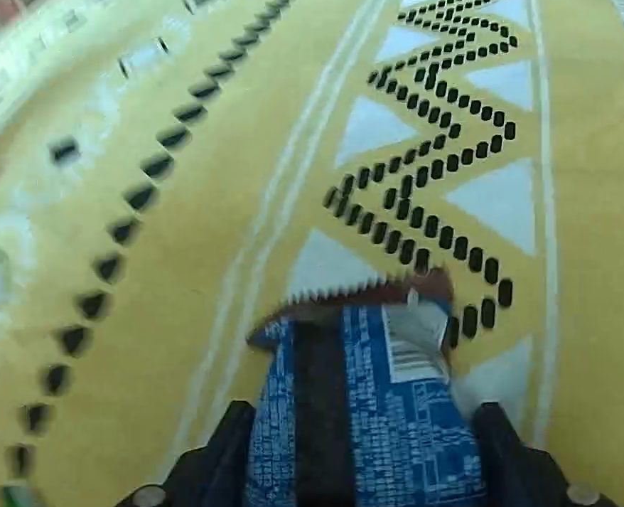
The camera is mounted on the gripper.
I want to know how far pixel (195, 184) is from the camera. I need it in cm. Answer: 18.9 cm
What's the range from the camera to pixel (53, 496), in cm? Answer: 11.8 cm
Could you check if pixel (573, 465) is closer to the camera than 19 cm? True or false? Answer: true
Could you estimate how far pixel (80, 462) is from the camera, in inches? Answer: 4.9 in
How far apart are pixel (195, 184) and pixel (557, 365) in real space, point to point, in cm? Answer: 15.9 cm
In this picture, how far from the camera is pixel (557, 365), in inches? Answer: 4.0 in
